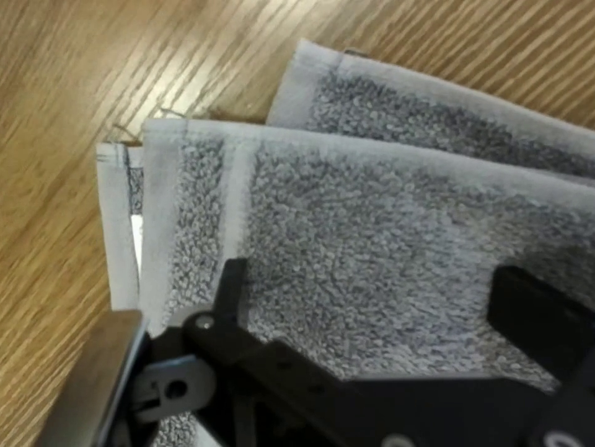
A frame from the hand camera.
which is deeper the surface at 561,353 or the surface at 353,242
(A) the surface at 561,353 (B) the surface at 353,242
B
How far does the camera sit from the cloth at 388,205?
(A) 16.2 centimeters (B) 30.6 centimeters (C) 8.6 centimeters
A
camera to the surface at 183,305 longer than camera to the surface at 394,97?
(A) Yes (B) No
A
